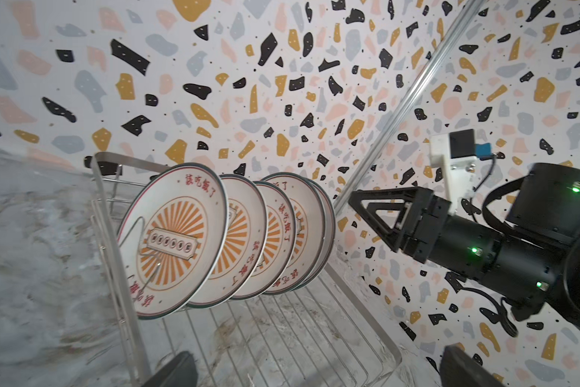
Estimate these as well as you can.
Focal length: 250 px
How far would the fingers have to move in a straight line to touch the plate at pixel (177, 214)? In inches, please. Just the number.
11.5
How far do I need to slide sideways to line up with the dish rack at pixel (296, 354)? In inches, please. Just the number. Count left as positive.
1.2
Ignoring left-right and up-down, how far ahead of the fingers along the gripper's pointing direction is the dish rack? In inches, please. Just the number.
8.4
